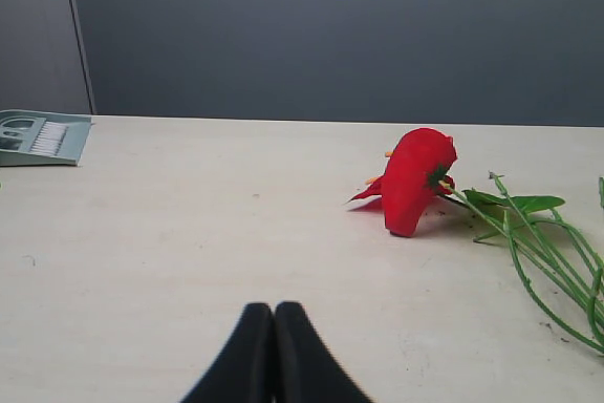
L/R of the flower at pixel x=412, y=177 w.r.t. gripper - right
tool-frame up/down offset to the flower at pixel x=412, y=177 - 5.6 cm down
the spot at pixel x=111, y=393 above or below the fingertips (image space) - below
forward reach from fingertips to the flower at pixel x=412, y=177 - 30.4 cm
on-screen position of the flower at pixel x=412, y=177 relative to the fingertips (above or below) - above
